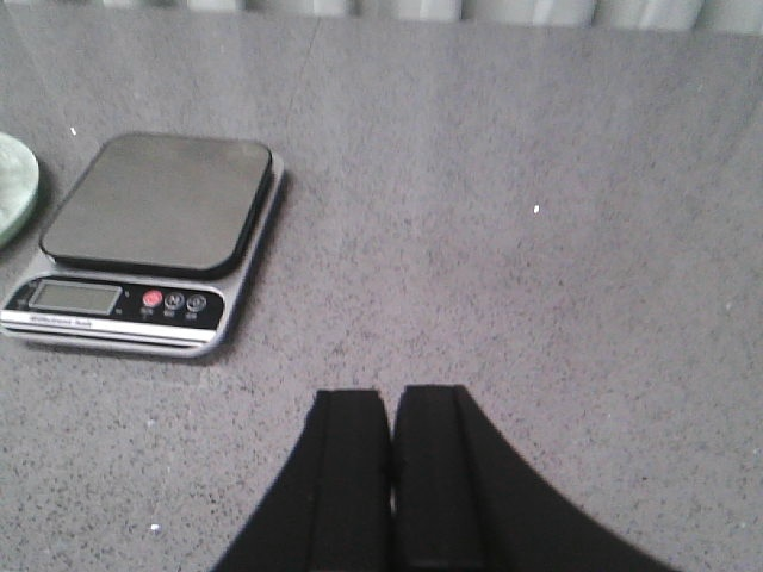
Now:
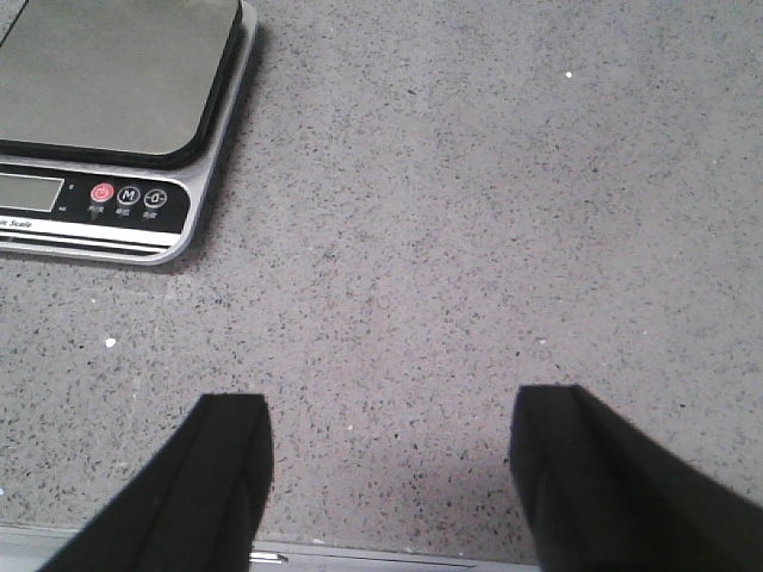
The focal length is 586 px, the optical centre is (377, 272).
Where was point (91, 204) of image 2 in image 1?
[142, 307]
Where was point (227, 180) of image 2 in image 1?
[254, 290]
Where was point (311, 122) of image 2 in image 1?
[325, 244]
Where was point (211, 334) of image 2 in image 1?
[236, 416]
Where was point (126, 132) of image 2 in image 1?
[176, 251]
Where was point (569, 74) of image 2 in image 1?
[536, 208]
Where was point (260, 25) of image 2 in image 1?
[285, 171]
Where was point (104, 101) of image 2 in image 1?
[159, 227]
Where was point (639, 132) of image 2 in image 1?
[596, 253]
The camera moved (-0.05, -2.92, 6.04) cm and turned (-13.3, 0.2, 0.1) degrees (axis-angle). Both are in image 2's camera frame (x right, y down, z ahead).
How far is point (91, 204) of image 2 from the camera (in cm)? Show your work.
Same point in image 1: (142, 307)
Lens distortion: small
With the camera's turn undone = (142, 307) rotated by (13.3, -0.2, -0.1) degrees = (136, 170)
Disparity in x = 136 - 91 = 45 px
Pixels from centre = 136 - 377 = -241 px
Depth = (focal length · move right - pixels from centre · move ahead) / disparity = (586 · (-0.05) - (-241) · 6.04) / 45 = (-29.3 - (-1455.64)) / 45 = 1426.34 / 45 = 31.7 cm
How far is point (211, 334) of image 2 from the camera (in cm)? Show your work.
Same point in image 1: (236, 416)
Lens distortion: small
With the camera's turn undone = (236, 416) rotated by (13.3, -0.2, -0.1) degrees = (238, 277)
Disparity in y = 277 - 334 = -57 px
Pixels from centre = 277 - 272 = 5 px
Depth = (focal length · move down - pixels from centre · move ahead) / disparity = (586 · (-2.92) - 5 · 6.04) / (-57) = (-1711.12 - 30.2) / (-57) = -1741.32 / (-57) = 30.5 cm
